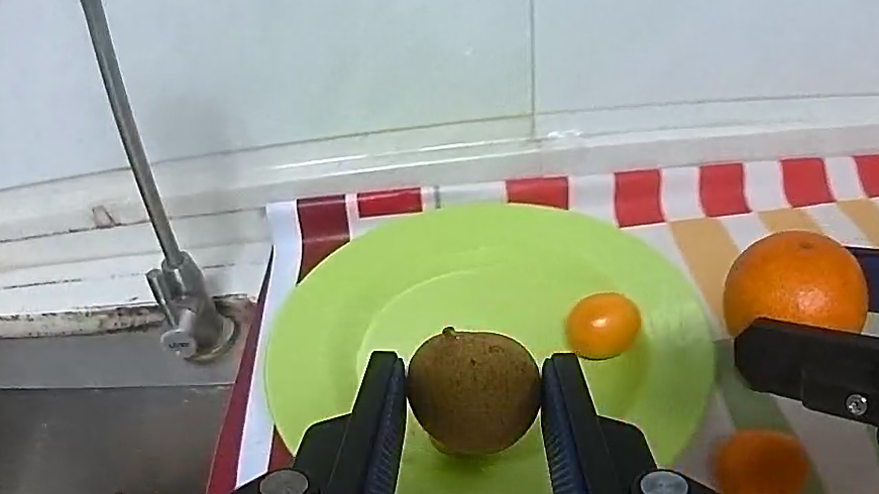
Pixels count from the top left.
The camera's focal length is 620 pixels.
### Reading the picture as a north-up map, is the large orange at (793, 285) further north than the brown round fruit at (473, 389)?
yes

### Does the brown round fruit at (473, 389) fall short of being as close to the camera as the small orange fruit at (601, 324)?
no

### Scanning sideways across the image, starting from which edge, right or left, would the small orange fruit at (601, 324) turn up later?
left

